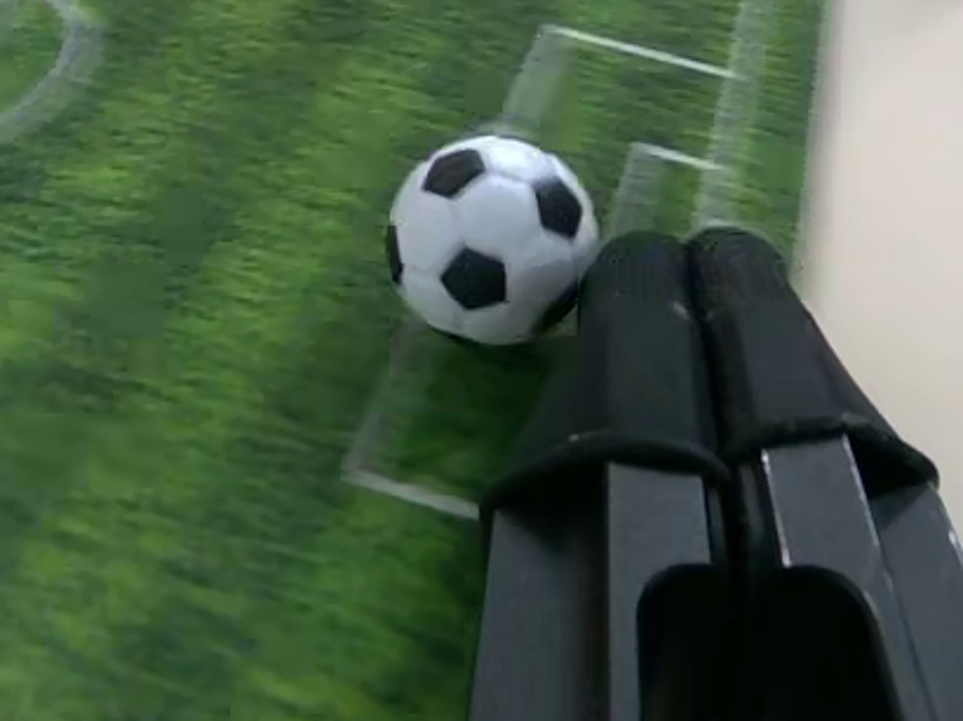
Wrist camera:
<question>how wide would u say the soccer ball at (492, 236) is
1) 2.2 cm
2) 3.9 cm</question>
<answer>1) 2.2 cm</answer>
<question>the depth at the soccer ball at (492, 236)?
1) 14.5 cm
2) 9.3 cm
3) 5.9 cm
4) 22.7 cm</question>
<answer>2) 9.3 cm</answer>
